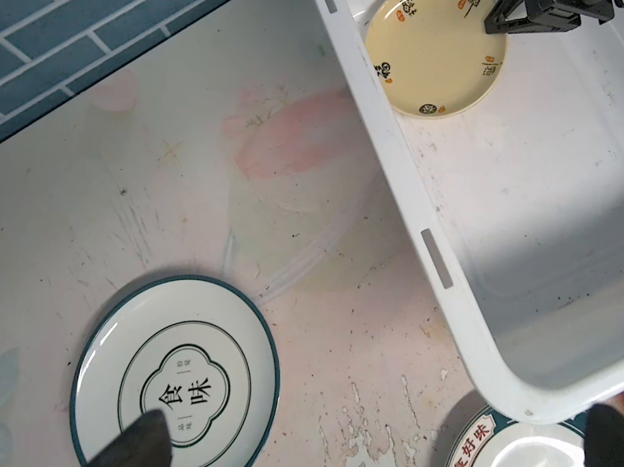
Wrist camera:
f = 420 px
Are the gripper's fingertips right or left of the white dark-rimmed plate located at x=179, y=354 from this viewpoint?

right

Would the fingertips move past the white dark-rimmed plate located at x=179, y=354 with the gripper advancing 46 cm?

Yep.

